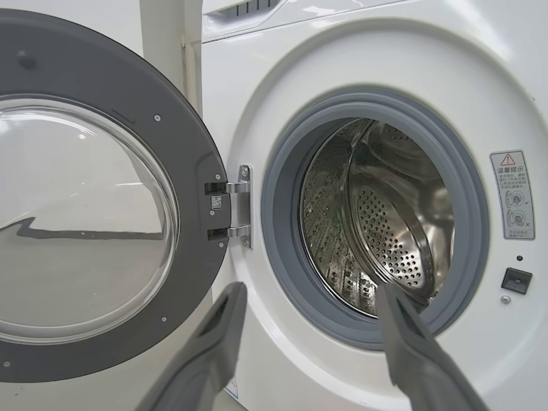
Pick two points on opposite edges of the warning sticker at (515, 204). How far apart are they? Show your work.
True span ~ 7.9 cm
Edge pixels: (507, 152), (521, 239)
Apparent span = sqrt((521 - 507)**2 + (239 - 152)**2) = 88 px
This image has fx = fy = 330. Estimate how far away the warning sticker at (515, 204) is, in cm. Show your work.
Depth = focal length * true span / apparent span = 330 * 7.9 / 88 = 29.6 cm
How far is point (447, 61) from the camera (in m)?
0.29
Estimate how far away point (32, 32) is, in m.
0.32
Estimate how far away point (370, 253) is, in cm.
76.8
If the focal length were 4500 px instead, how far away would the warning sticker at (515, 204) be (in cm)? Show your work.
Depth = focal length * true span / apparent span = 4500 * 7.9 / 88 = 404.0 cm
